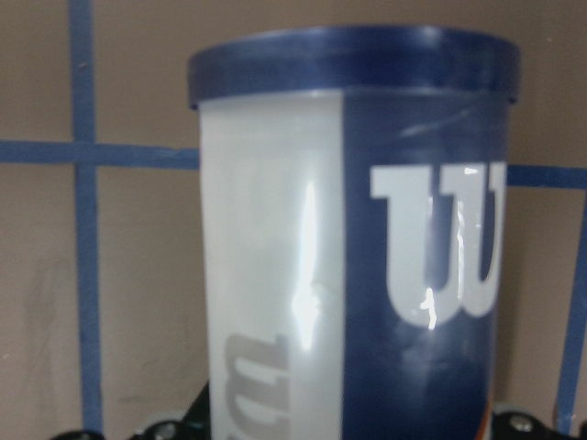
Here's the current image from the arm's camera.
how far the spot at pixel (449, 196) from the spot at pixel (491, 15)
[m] ~0.129m
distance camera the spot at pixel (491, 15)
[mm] ~186mm
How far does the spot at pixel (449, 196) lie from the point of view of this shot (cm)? ~10.2cm
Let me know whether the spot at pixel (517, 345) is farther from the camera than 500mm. no
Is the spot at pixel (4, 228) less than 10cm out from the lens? no
